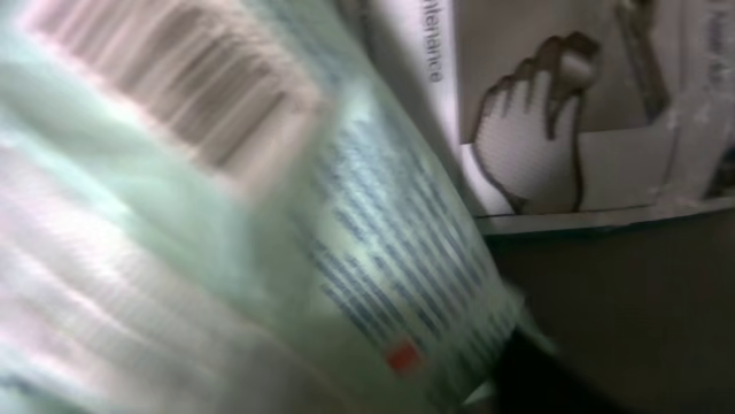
What distance separates point (371, 29) from the camera? [cm] Digits only.
6.6
i need the depth for point (666, 224)
[cm] Digits only.
7.9
what is distance of point (358, 201) to the camera
[cm] Digits only.
7.2
Tell me the distance between point (304, 154) and point (719, 156). [cm] Digits only.
7.9
distance camera point (623, 64)
[cm] Digits only.
6.5
How far is point (719, 156) from where the picture was taken? [cm] Digits only.
7.1
What is the depth value of point (304, 154)? [cm] Digits only.
6.9
What's the depth to point (596, 355)? [cm] Digits only.
9.2
